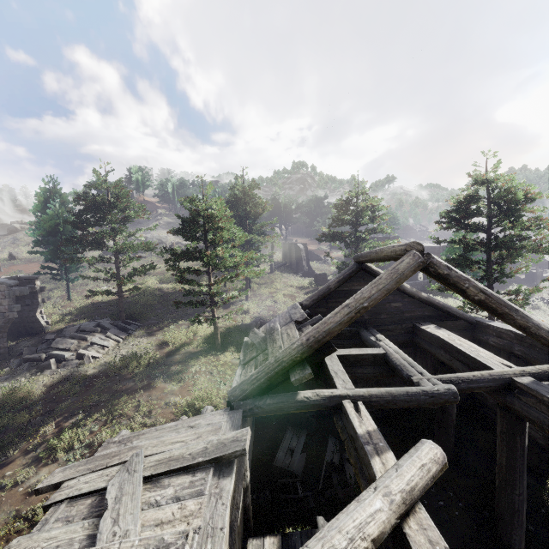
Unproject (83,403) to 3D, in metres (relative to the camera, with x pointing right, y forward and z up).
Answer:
(-8.49, 12.21, -5.74)

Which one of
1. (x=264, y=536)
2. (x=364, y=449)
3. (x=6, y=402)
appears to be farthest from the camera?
(x=6, y=402)

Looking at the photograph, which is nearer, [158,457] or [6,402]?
[158,457]

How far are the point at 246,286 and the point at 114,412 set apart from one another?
1659 cm

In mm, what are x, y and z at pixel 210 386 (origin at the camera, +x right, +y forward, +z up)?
(-3077, 13219, -5391)

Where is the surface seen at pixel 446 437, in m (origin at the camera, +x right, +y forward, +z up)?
(5.69, 9.08, -5.38)

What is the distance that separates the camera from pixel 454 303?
29.1m

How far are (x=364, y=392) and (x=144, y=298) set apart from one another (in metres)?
24.7

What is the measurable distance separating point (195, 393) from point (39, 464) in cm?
541

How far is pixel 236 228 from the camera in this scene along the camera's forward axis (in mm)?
15969

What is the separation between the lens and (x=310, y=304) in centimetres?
1049

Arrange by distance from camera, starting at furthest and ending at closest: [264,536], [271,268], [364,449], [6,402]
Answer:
[271,268]
[6,402]
[264,536]
[364,449]

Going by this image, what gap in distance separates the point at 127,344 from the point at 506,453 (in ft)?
61.1

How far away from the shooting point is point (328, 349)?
6113mm

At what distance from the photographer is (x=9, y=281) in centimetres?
1639

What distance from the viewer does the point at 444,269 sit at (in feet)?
19.2

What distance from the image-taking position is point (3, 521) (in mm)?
7762

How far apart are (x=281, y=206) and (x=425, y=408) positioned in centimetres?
5849

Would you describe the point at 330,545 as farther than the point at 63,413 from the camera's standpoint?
No

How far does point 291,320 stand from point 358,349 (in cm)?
225

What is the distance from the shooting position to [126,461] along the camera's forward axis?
4.84 m

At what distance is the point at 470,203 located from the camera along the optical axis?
15.8 m

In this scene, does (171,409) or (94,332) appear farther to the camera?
(94,332)
